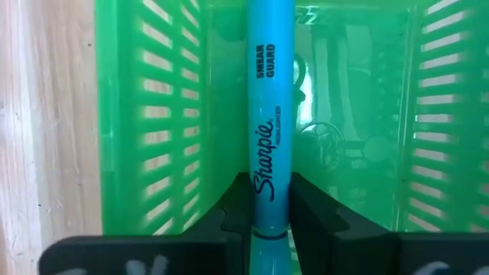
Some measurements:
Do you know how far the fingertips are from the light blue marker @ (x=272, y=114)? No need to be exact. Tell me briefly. It's 4 cm.
